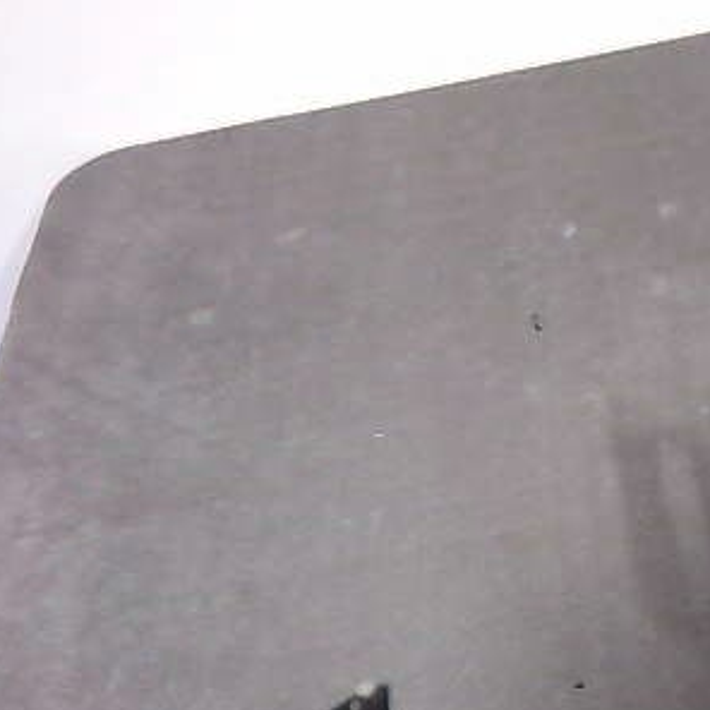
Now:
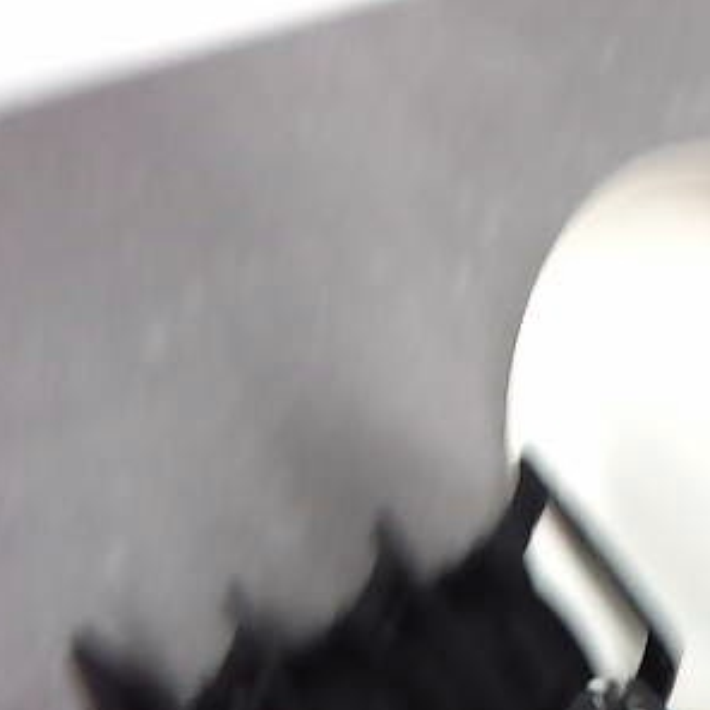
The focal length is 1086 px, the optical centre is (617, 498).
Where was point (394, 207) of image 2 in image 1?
out of view
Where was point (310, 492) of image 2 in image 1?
out of view
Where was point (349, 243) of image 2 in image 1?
out of view
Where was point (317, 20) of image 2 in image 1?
out of view
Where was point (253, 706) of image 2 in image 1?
out of view
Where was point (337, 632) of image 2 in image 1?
out of view
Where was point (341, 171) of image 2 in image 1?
out of view
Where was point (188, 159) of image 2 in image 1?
out of view
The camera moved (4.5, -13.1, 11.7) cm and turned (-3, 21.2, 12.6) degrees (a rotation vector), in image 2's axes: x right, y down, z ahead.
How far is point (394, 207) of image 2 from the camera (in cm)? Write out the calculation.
In image 1: out of view, so can't triangulate
Estimated depth ≈ 60.6 cm
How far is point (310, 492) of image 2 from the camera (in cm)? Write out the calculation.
In image 1: out of view, so can't triangulate
Estimated depth ≈ 49.4 cm
